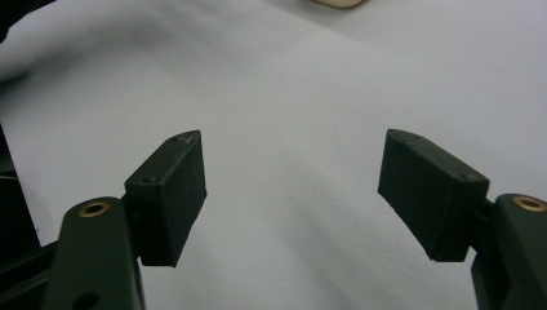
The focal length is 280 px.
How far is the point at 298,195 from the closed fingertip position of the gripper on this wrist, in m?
0.065

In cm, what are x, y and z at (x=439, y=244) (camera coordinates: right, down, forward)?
(4.6, 2.5, 7.8)

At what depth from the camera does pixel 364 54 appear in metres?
0.240

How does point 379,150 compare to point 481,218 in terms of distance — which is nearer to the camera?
point 481,218

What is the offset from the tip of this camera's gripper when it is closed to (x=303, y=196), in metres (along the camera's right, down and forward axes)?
(0.010, 0.020, 0.061)

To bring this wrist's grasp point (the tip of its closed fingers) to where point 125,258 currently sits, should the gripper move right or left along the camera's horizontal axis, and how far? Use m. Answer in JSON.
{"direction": "left", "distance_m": 0.038}

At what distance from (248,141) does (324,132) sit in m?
0.056

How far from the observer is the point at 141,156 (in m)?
0.218

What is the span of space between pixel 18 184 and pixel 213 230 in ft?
0.601

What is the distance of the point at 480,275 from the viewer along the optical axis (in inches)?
2.72

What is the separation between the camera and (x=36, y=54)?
0.349 metres

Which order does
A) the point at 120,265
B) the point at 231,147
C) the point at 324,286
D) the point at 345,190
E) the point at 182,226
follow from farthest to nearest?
the point at 231,147, the point at 345,190, the point at 324,286, the point at 182,226, the point at 120,265

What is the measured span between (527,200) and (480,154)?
0.118 m

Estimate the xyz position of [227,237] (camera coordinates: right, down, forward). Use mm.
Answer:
(-27, 49, 168)

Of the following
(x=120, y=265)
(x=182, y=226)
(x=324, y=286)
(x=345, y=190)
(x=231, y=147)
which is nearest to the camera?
(x=120, y=265)

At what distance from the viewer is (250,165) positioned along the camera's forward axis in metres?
0.195

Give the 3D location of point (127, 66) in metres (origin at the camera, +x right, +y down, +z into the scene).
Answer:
(-0.156, -0.094, 0.298)

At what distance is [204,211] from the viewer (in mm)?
181

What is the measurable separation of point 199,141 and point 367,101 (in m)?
0.150

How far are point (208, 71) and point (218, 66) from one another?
0.036 feet

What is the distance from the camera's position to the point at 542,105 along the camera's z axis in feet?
0.587

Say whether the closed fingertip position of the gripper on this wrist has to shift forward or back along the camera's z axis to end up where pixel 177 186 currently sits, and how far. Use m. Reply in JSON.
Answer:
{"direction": "back", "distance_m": 0.034}

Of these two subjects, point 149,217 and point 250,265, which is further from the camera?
point 250,265

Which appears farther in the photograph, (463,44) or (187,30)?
(187,30)

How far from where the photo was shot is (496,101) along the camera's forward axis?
0.615 feet

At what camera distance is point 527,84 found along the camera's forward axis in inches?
7.50

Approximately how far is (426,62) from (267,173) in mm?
155
